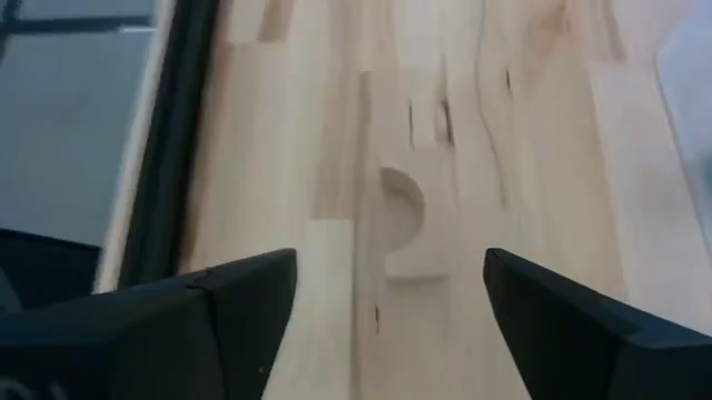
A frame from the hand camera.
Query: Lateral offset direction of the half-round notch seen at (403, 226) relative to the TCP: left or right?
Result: Right.
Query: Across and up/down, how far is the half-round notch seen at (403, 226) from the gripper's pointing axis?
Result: 13 mm right / 21 mm down.
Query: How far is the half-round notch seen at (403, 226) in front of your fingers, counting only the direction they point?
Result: 78 mm.
